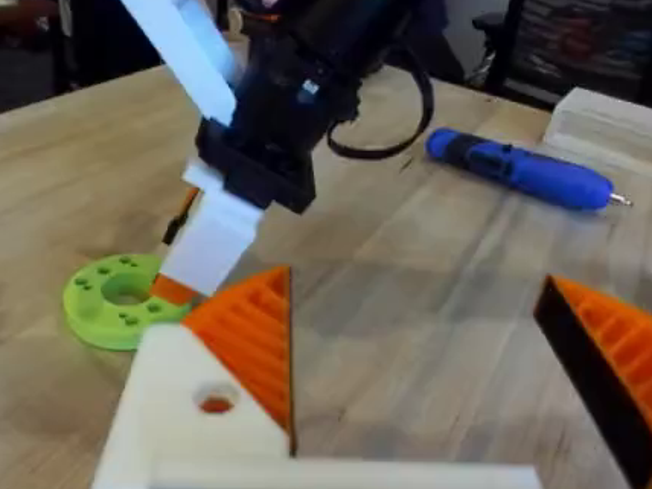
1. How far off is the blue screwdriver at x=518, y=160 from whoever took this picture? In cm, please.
61.9 cm.
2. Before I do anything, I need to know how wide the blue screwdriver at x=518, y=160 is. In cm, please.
4.7 cm.
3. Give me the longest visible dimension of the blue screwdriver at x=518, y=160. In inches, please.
8.0 in.
